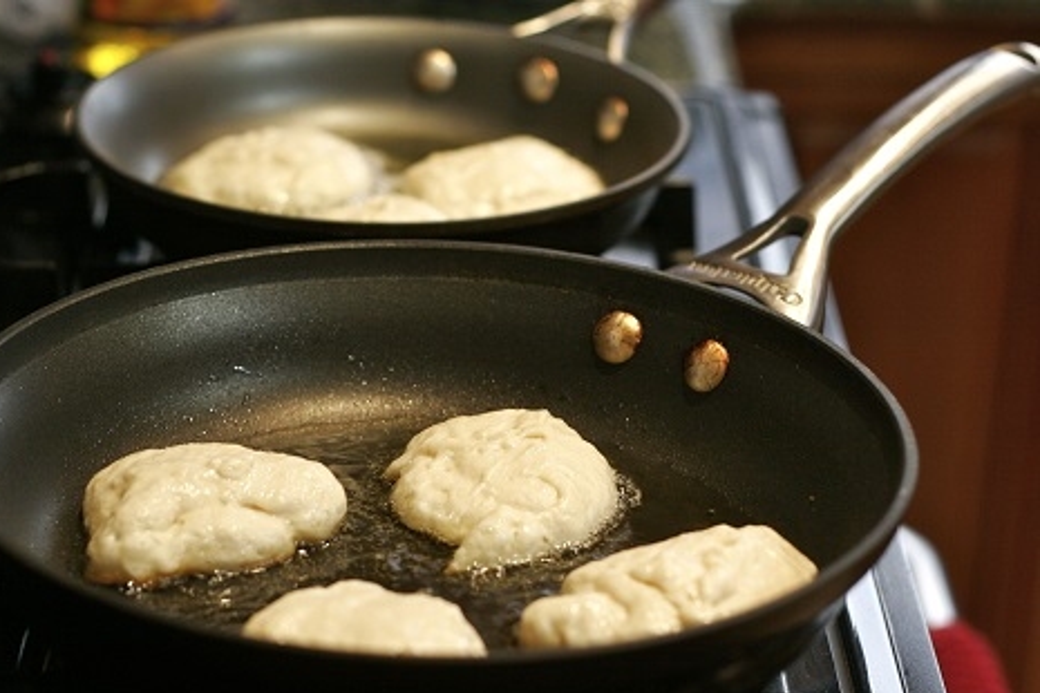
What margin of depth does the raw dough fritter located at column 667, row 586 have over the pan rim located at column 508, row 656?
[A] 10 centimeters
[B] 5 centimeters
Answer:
A
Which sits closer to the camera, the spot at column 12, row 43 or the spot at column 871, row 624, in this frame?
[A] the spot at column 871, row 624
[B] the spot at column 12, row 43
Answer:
A
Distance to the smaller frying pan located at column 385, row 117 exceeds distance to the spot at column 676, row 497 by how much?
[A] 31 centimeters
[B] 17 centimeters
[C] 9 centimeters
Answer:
A
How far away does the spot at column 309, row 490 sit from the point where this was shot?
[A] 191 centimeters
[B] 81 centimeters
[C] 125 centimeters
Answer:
B
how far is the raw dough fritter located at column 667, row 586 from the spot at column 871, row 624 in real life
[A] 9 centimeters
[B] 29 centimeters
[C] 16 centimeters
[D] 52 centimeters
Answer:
A
